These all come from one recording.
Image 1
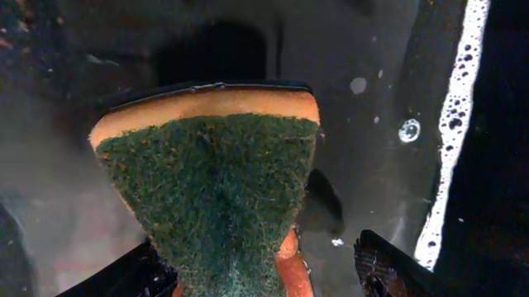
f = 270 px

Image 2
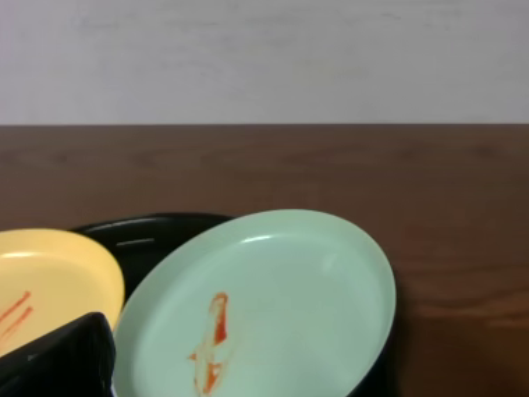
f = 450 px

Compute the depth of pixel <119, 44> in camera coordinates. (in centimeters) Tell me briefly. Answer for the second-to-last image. Somewhere near 7.2 centimeters.
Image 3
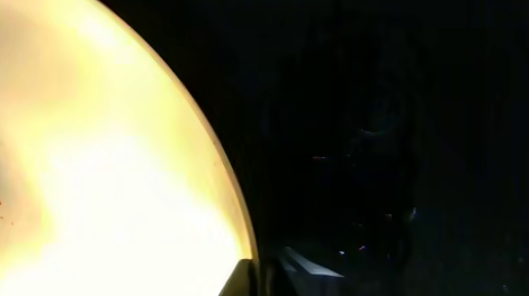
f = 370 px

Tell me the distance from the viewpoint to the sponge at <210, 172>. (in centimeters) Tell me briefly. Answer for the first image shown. Depth: 6.2 centimeters.
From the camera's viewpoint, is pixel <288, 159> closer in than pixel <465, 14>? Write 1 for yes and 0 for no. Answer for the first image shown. 1
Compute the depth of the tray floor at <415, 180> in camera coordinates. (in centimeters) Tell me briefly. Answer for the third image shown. Somewhere near 10.2 centimeters.
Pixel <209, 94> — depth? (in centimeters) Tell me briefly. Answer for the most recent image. Depth: 10.4 centimeters.
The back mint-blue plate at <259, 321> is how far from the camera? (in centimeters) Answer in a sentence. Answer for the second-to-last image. That's 31.1 centimeters.
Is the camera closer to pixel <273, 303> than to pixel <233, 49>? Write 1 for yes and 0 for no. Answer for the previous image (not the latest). 1
